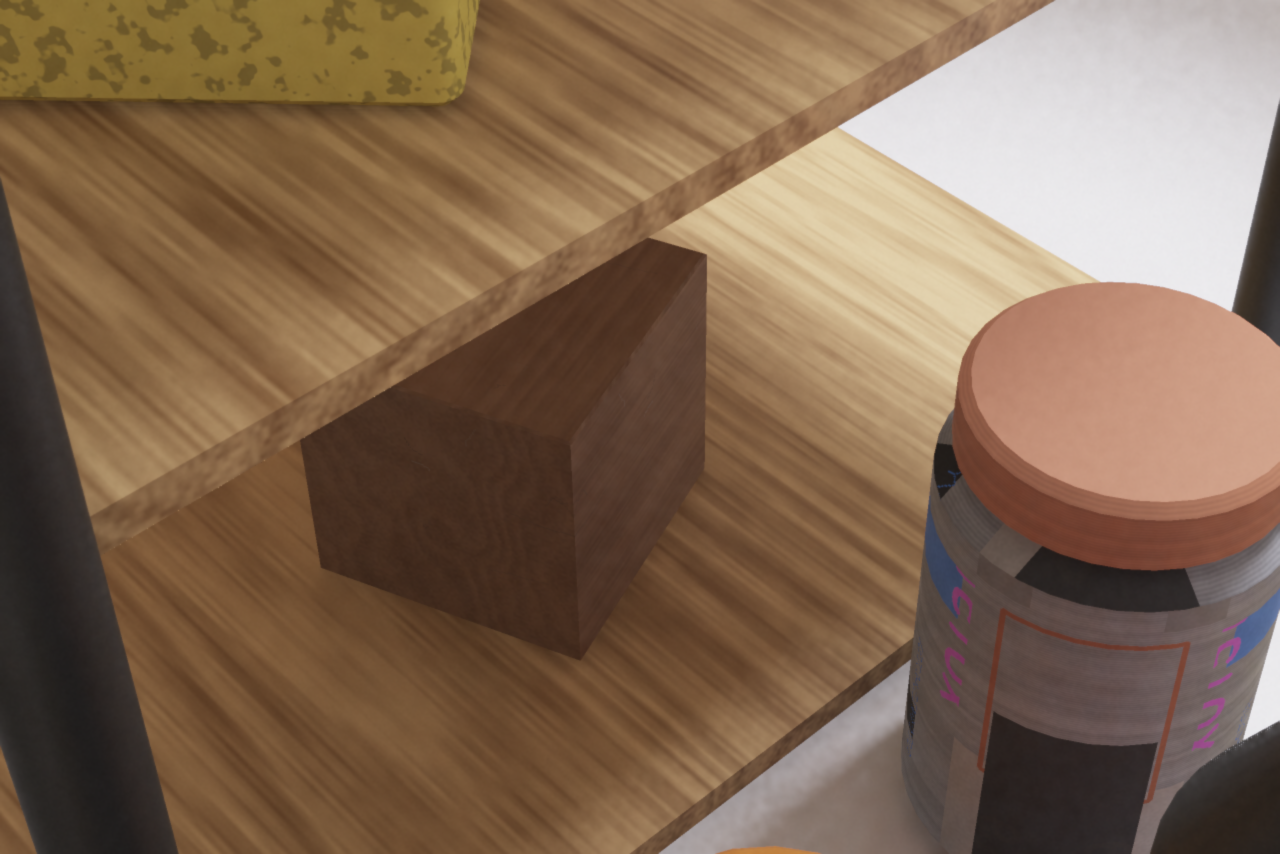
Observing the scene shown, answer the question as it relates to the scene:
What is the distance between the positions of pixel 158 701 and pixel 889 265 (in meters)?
0.204

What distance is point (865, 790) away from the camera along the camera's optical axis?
0.421 meters

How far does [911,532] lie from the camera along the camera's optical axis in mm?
462

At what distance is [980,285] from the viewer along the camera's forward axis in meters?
0.520

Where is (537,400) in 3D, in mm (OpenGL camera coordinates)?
(-19, 5, -404)

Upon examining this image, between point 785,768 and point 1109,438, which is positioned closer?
point 1109,438

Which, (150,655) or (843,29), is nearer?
(843,29)

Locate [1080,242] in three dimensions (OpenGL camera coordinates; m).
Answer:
(0.109, 0.046, -0.543)

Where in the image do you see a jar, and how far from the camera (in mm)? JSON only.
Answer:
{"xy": [1093, 569], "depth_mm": 343}

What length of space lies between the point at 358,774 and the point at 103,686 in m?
0.156

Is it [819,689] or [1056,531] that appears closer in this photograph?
[1056,531]

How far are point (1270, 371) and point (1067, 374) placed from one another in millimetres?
33

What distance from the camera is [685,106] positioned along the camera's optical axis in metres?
0.321

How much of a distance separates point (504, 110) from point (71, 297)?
7.0 centimetres

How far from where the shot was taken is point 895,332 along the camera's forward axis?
508 mm

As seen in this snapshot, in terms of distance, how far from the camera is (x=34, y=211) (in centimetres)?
30.4

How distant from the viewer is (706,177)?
1.023 feet

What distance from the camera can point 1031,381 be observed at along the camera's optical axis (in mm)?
351
